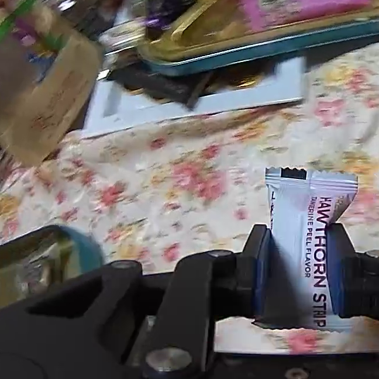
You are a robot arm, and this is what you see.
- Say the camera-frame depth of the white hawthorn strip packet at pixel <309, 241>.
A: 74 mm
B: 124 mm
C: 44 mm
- B: 124 mm
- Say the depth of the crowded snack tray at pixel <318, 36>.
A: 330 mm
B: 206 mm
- A: 330 mm
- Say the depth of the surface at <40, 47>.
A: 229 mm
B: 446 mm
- B: 446 mm
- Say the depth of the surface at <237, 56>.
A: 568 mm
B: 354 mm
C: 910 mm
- B: 354 mm
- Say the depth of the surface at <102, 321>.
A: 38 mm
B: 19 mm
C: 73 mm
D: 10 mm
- C: 73 mm
